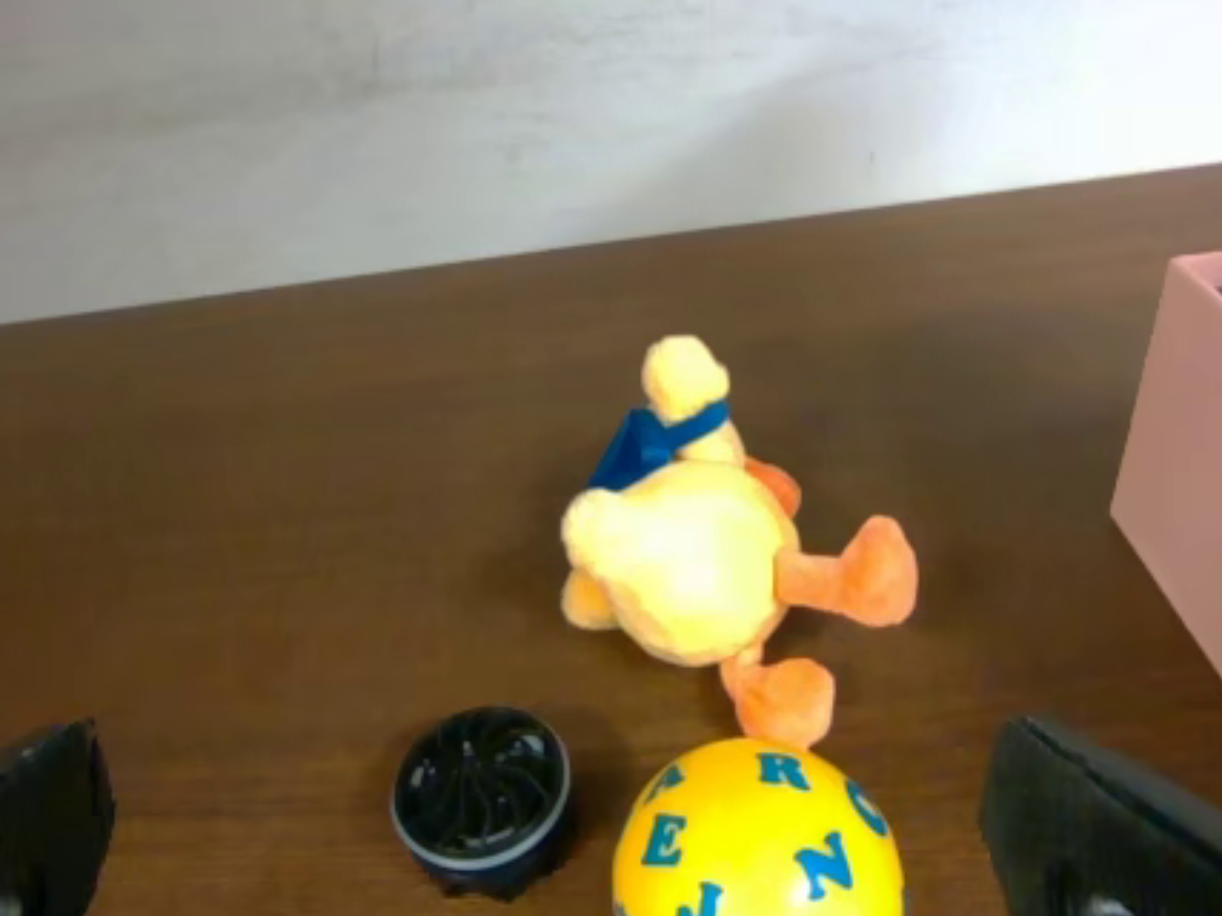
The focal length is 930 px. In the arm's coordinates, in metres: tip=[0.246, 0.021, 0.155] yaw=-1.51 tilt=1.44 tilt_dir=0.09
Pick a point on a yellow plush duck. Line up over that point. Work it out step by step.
Yellow plush duck: at (693, 571)
Where the gripper would land: below the picture
Gap right in the picture ≈ 0.025 m
Gap up in the picture ≈ 0.154 m
Picture right, in the arm's axes = (cos(yaw), sin(yaw)) = (cos(-1.51), sin(-1.51)) = (0.061, -0.998)
Picture up, in the arm's axes = (-sin(yaw), cos(yaw)) = (0.998, 0.061)
Move = gap right × picture right + gap up × picture up = 0.025 × (0.061, -0.998) + 0.154 × (0.998, 0.061) = (0.155, -0.016) m
Goal = tip + move = (0.246, 0.021) + (0.155, -0.016) = (0.401, 0.005) m
Length of the move = √(0.155² + (-0.016)²) = 0.156 m
Already lined up (within 0.02 m)? 0.156 ≥ 0.02, so no
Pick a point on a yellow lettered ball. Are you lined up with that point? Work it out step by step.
Yellow lettered ball: at (756, 857)
Where the gripper would land: below the picture
Gap right in the picture ≈ 0.029 m
Gap up in the picture ≈ 0.059 m
Picture right, in the arm's axes = (cos(yaw), sin(yaw)) = (cos(-1.51), sin(-1.51)) = (0.061, -0.998)
Picture up, in the arm's axes = (-sin(yaw), cos(yaw)) = (0.998, 0.061)
Move = gap right × picture right + gap up × picture up = 0.029 × (0.061, -0.998) + 0.059 × (0.998, 0.061) = (0.061, -0.025) m
Goal = tip + move = (0.246, 0.021) + (0.061, -0.025) = (0.307, -0.004) m
Length of the move = √(0.061² + (-0.025)²) = 0.066 m
Lined up (within 0.02 m)? 0.066 ≥ 0.02, so no
